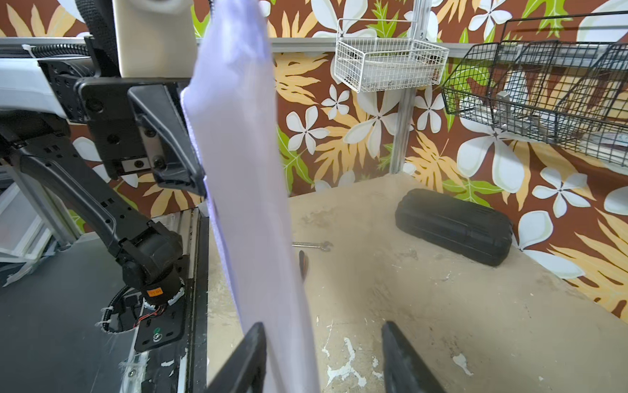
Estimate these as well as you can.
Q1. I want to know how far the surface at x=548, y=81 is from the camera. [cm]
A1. The surface at x=548, y=81 is at a depth of 45.5cm.

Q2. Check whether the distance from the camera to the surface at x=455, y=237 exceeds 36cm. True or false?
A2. true

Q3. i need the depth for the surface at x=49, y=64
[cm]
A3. From where the picture was taken, the surface at x=49, y=64 is about 24.1cm away.

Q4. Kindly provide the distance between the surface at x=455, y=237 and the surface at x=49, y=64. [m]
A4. Straight-line distance, the surface at x=455, y=237 to the surface at x=49, y=64: 0.677m.

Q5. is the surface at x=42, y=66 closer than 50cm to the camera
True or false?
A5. true

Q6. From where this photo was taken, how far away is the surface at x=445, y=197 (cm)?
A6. From where the picture was taken, the surface at x=445, y=197 is about 62.6cm away.

